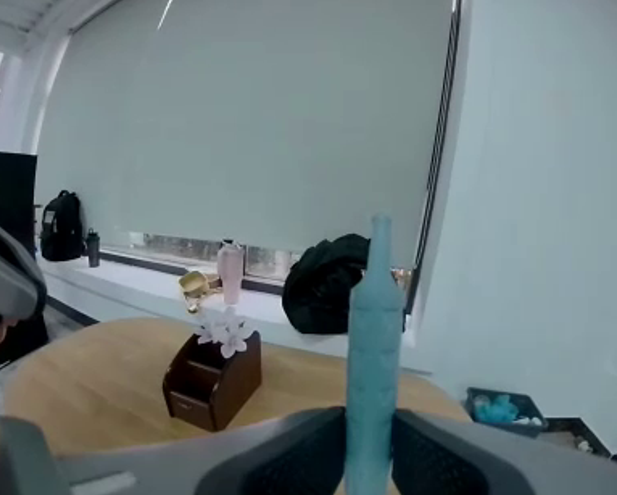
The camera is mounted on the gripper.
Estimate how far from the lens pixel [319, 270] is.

Pixel [319, 270] sits 769mm from the camera.

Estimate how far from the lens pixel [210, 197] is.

Pixel [210, 197] sits 1192mm from the camera.

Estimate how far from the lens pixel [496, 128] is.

Pixel [496, 128] sits 617mm from the camera.

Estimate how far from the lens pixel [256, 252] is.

Pixel [256, 252] sits 1333mm from the camera.

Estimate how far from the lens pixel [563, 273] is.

Pixel [563, 273] sits 550mm from the camera.

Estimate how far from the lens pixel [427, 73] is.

Pixel [427, 73] sits 880mm from the camera.

